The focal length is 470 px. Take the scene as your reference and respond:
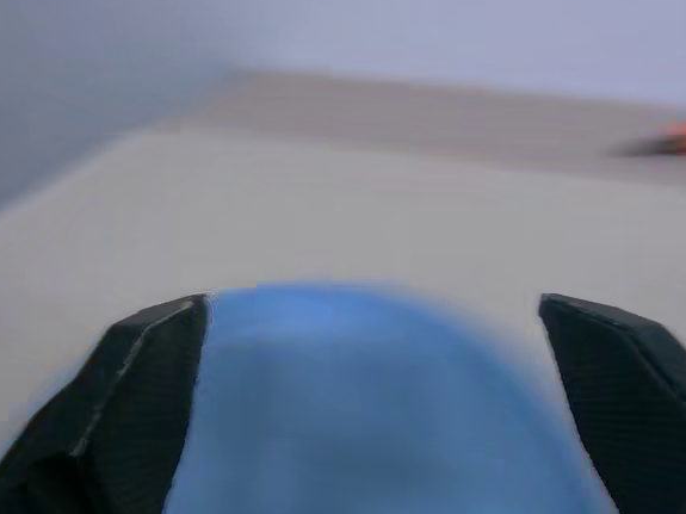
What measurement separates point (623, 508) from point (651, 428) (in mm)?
16

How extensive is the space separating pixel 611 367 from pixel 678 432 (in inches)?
0.60

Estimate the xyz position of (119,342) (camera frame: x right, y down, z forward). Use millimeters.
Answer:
(-33, 13, 69)

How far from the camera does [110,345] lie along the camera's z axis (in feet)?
0.226

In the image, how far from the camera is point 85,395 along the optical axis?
0.198 ft

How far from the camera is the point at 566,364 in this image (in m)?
0.091

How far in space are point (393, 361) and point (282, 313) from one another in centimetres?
5.4

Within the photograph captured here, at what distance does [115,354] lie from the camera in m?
0.067

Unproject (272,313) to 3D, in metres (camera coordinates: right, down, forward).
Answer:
(-0.031, 0.025, 0.209)

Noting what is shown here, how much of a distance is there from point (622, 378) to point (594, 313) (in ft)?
0.044

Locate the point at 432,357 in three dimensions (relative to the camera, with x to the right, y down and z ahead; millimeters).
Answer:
(36, 41, 190)

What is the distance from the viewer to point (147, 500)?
0.067 m

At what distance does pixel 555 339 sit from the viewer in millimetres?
96

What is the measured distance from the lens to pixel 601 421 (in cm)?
7.8

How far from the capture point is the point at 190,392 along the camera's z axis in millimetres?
89

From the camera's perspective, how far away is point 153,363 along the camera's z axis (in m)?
0.072
